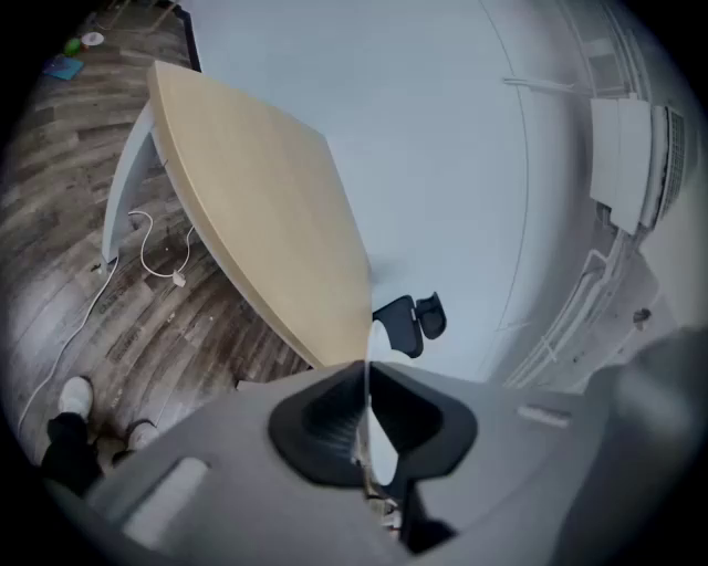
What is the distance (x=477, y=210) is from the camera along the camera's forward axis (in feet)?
3.27

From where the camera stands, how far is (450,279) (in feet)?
4.47

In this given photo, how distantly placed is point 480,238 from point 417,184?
2.206 feet

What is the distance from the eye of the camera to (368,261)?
1.29 meters

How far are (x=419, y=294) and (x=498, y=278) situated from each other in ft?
2.66

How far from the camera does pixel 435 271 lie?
4.352 feet

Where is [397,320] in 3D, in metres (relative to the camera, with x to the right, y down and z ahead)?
(0.293, 0.279, 1.188)

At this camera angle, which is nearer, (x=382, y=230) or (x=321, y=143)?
(x=321, y=143)

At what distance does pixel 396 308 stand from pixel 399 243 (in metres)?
0.50

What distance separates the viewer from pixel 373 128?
75.6cm

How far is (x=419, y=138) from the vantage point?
775 millimetres

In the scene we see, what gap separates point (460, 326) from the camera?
5.767ft

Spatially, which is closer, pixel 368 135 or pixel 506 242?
pixel 368 135

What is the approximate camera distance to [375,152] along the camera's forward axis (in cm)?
83.6

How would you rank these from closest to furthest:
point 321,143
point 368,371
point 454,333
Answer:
point 368,371 < point 321,143 < point 454,333

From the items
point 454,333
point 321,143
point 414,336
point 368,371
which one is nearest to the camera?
point 368,371

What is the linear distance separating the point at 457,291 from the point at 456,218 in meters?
0.71

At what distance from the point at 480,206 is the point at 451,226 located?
0.864 ft

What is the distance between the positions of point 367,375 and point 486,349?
2972 millimetres

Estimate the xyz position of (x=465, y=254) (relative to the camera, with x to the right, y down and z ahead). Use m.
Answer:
(0.871, -0.222, 1.210)

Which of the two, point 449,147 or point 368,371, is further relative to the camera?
point 449,147

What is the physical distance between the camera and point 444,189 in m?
0.94

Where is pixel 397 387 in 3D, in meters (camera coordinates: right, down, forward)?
(0.021, 0.054, 0.076)
